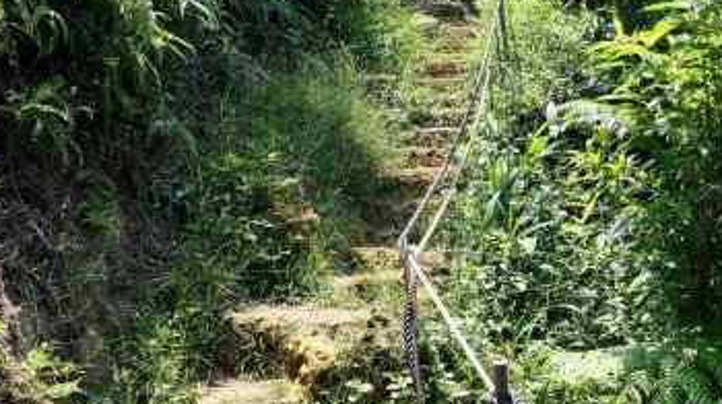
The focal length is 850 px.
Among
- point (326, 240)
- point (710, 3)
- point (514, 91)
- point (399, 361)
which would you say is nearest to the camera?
point (710, 3)

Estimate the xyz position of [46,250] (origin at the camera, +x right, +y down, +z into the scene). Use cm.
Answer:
(-126, 19, 352)

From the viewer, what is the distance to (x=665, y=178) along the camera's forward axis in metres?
2.79

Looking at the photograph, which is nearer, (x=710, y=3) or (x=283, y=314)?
(x=710, y=3)

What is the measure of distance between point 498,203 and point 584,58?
1413 millimetres

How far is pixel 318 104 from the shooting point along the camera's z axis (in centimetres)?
532

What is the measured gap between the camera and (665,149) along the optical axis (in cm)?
275

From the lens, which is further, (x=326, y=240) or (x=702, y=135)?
(x=326, y=240)

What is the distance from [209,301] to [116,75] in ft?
3.68

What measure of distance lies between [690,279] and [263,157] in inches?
99.0

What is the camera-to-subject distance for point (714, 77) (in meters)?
2.58

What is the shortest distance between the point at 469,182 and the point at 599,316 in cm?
127

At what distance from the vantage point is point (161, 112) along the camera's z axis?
4.35 m

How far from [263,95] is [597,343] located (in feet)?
8.84

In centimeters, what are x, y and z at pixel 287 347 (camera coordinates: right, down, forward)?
(-31, 62, 371)

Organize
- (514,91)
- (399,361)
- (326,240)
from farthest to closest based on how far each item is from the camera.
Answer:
(514,91) > (326,240) > (399,361)

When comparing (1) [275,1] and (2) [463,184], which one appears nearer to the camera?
(2) [463,184]

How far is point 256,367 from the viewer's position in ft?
12.3

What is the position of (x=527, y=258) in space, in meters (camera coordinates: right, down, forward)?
(0.79, 0.27, 3.98)

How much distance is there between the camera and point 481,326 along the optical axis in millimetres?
3547

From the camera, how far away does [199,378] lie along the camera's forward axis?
3675 millimetres

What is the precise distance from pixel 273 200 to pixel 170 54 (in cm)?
105

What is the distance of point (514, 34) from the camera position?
602cm
